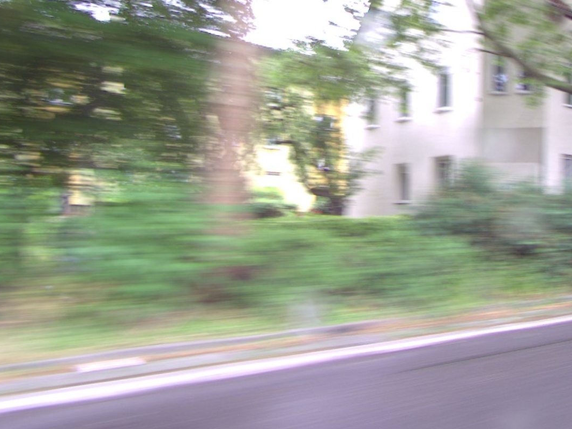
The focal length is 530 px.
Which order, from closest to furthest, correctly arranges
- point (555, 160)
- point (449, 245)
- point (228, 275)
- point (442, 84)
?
point (228, 275), point (449, 245), point (555, 160), point (442, 84)

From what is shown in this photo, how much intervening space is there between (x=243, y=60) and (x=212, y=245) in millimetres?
2193

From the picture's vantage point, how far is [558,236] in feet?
24.9

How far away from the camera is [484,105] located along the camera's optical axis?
16133mm

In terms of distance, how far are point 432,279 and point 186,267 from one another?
309cm

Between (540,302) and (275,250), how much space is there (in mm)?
3740

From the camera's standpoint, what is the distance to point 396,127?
68.1 feet

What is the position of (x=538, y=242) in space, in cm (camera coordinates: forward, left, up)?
(763, -375, -40)

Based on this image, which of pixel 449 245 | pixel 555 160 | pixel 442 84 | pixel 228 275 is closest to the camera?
pixel 228 275

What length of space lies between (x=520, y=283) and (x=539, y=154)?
35.8 feet

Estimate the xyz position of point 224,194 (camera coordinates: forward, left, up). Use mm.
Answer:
(6182, 711, 225)

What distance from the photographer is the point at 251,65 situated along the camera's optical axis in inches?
250

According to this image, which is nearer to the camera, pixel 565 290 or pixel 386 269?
pixel 386 269

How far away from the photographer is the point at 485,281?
706 centimetres

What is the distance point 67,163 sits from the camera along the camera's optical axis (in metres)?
10.7

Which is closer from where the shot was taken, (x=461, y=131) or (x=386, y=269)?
(x=386, y=269)

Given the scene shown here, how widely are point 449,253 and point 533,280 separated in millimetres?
1352

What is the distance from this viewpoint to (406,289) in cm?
627

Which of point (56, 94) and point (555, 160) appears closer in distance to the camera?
point (56, 94)

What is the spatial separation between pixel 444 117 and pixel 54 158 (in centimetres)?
1267

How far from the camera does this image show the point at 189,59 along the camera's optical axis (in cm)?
737

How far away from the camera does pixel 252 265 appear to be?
19.1 ft

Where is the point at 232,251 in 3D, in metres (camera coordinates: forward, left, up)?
(6.16, 0.60, -0.41)
